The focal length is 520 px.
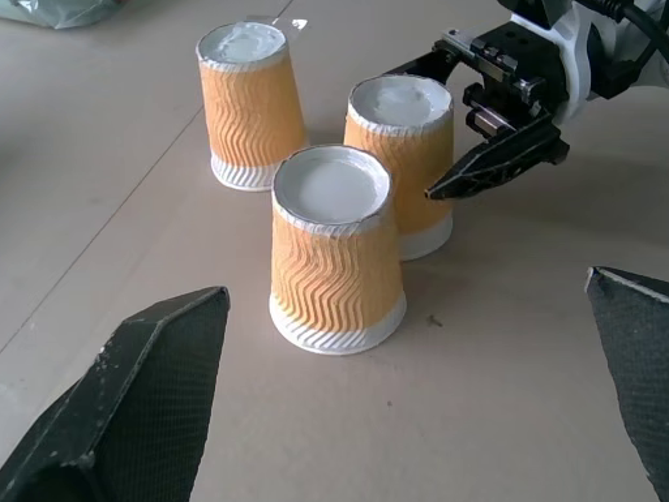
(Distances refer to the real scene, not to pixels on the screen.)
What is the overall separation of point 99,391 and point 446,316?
227 millimetres

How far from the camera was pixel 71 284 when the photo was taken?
295mm

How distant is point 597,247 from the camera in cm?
29.8

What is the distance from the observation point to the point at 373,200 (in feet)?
0.718

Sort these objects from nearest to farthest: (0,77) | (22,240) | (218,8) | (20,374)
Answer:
1. (20,374)
2. (22,240)
3. (0,77)
4. (218,8)

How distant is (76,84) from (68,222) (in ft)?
0.529

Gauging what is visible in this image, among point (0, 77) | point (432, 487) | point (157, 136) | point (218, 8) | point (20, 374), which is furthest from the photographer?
point (218, 8)

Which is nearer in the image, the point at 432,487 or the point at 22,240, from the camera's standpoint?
the point at 432,487

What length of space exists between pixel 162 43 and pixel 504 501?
0.448 m

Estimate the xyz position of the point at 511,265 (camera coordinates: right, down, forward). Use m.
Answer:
(0.102, 0.008, 0.291)

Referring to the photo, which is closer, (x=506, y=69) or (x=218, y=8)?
(x=506, y=69)

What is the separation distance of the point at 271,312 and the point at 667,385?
216mm

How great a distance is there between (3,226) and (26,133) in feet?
0.311

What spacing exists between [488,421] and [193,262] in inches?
7.18

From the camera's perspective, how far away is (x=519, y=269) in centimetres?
29.0

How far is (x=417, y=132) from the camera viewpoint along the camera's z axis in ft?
0.801

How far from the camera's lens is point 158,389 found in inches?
2.76

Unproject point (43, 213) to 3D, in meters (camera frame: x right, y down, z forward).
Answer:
(-0.182, -0.024, 0.333)

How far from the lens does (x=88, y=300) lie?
11.33 inches

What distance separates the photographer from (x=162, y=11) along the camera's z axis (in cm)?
51.1

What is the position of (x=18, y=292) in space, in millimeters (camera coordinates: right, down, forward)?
(-175, 23, 293)

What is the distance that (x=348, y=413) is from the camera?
0.239 m

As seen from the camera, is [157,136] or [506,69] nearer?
[506,69]
